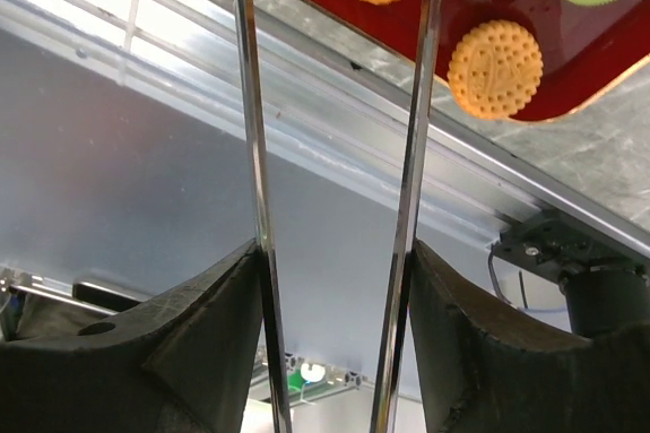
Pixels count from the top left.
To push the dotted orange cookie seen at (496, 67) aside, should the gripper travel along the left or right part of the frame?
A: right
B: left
A
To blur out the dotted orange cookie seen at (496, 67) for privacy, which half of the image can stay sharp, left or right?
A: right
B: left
B
